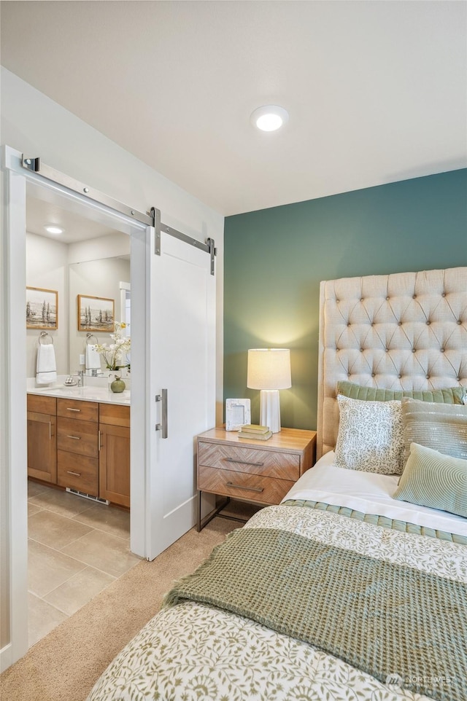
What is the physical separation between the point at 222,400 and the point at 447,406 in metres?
1.80

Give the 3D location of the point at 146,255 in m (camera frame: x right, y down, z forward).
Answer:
(-0.55, -0.60, 2.22)

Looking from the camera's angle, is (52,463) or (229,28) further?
(52,463)

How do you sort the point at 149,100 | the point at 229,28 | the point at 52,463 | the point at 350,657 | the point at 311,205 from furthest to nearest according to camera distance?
the point at 52,463 > the point at 311,205 > the point at 149,100 > the point at 229,28 > the point at 350,657

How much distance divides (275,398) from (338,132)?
5.73 ft

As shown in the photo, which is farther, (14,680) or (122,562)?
(122,562)

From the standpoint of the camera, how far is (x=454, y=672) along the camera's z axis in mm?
720

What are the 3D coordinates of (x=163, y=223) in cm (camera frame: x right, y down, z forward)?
(-48, -87, 238)

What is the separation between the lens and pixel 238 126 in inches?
72.3

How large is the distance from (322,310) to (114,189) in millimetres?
1579

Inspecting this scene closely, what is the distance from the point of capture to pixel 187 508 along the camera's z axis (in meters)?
2.63

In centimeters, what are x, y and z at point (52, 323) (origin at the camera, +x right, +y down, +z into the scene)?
(-197, -29, 383)

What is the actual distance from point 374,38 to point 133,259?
1.63 metres

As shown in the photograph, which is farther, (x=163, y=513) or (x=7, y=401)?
(x=163, y=513)

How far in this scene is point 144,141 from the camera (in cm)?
199

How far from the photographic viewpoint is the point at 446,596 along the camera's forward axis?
0.92 m

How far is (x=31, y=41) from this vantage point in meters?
1.34

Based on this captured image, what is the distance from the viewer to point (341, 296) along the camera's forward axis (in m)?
2.48

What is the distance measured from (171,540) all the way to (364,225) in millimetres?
2641

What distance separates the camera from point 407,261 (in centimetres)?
242

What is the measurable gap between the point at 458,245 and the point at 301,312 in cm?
113

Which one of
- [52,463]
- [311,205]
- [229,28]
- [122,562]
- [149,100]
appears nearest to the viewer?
[229,28]

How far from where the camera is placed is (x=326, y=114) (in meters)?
1.74
